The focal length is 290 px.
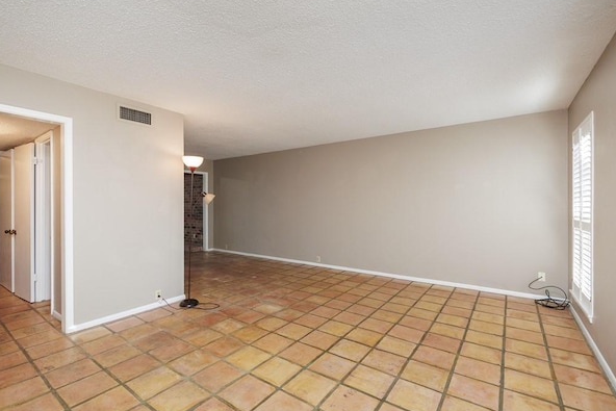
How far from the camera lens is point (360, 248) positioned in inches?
210

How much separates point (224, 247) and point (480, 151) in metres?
6.04

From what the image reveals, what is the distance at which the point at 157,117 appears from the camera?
3487 millimetres

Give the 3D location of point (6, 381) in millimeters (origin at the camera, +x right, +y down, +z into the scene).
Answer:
(-2159, 1257, 2020)

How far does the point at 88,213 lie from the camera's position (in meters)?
2.90

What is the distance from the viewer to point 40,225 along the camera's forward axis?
3.60m

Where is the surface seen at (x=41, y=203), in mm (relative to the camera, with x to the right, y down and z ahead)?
(-3401, -29, 3577)

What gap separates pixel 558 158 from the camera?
378 cm

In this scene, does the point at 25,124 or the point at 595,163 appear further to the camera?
the point at 25,124

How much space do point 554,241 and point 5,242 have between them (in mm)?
7669

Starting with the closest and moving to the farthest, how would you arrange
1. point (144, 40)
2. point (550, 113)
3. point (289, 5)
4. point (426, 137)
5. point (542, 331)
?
point (289, 5) → point (144, 40) → point (542, 331) → point (550, 113) → point (426, 137)

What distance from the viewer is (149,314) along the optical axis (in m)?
3.28

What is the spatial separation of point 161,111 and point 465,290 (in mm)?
4819

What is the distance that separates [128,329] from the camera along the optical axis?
2.89 m

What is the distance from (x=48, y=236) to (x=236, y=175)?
4.06m

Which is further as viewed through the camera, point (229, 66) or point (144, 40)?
point (229, 66)

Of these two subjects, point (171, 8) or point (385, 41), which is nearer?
point (171, 8)

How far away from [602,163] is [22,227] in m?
6.31

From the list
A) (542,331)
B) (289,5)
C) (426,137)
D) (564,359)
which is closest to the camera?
(289,5)

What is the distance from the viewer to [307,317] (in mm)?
3258

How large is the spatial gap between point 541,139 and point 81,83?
5395 mm

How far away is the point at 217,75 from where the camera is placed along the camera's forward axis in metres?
2.65

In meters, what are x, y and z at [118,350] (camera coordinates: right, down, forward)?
(-1.66, 1.26, 2.48)
